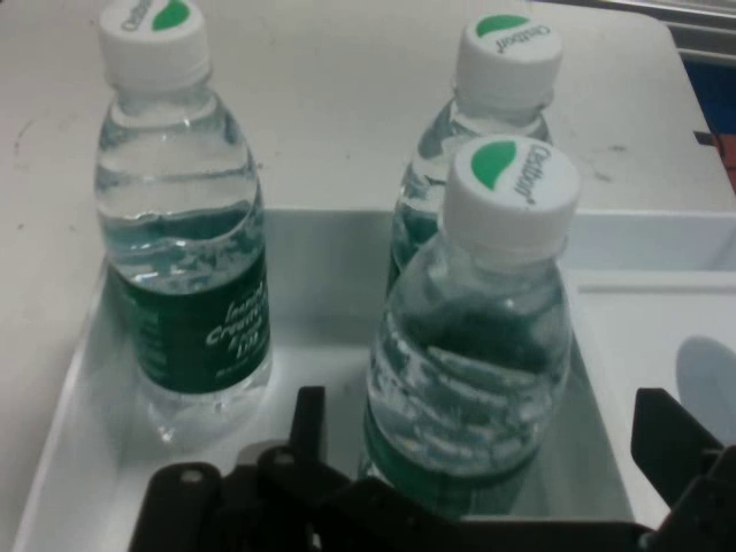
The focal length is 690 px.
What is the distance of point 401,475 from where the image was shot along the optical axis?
223mm

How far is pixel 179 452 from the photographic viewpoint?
0.32 metres

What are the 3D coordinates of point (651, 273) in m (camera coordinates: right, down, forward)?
(0.124, -0.001, 0.307)

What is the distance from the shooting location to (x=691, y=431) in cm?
14.8

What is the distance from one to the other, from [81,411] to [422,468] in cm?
12.7

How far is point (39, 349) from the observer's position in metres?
0.35

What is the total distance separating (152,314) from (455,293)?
132mm

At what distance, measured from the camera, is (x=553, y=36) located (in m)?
0.22

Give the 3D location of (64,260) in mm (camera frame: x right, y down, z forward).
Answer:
(-172, -8, 399)

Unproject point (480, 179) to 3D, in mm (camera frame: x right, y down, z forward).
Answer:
(26, -23, 165)

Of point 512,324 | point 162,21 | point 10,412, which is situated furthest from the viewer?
point 10,412

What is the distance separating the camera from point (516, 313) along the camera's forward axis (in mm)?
185

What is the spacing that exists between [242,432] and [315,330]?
0.07m

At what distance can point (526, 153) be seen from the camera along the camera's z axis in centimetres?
17.2

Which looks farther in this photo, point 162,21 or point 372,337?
point 372,337

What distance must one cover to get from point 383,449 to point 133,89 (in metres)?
0.14

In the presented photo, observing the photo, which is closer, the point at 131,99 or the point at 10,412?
the point at 131,99

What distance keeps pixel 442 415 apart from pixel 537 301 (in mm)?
43

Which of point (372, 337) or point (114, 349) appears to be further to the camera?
point (372, 337)

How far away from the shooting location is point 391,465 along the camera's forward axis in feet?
0.74

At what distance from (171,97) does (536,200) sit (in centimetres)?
12.0

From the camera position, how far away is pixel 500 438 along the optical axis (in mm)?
203

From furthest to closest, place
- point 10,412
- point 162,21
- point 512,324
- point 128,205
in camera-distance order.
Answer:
point 10,412 → point 128,205 → point 162,21 → point 512,324
